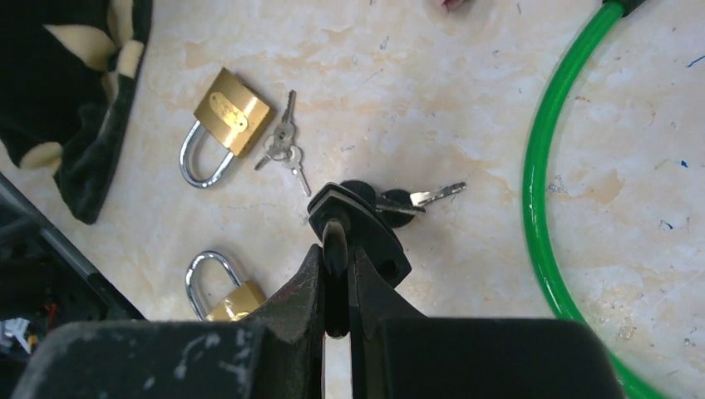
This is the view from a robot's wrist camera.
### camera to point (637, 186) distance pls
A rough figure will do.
Its depth is about 0.20 metres.

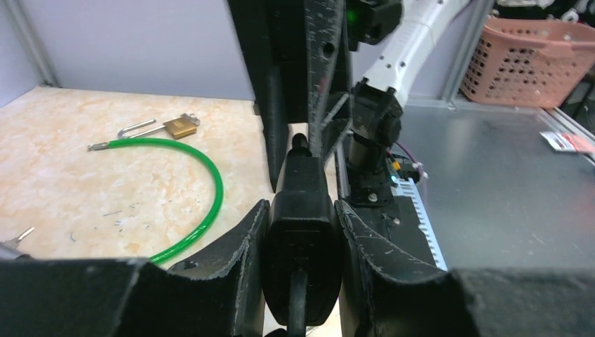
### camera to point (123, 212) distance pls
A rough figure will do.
Its depth is about 0.44 metres.

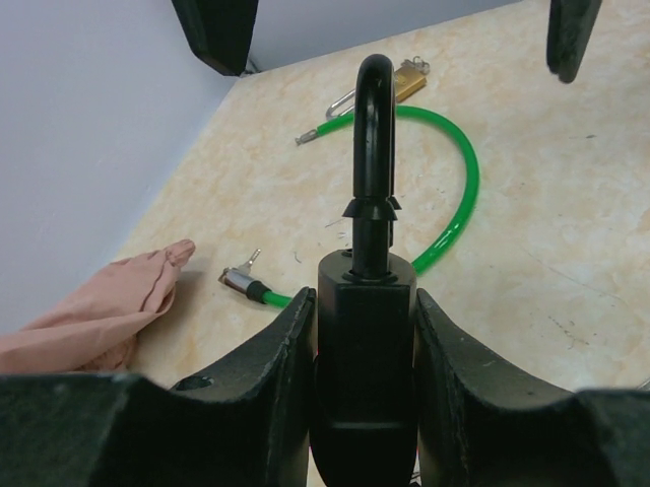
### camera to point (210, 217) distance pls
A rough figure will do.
Its depth is about 0.61 metres.

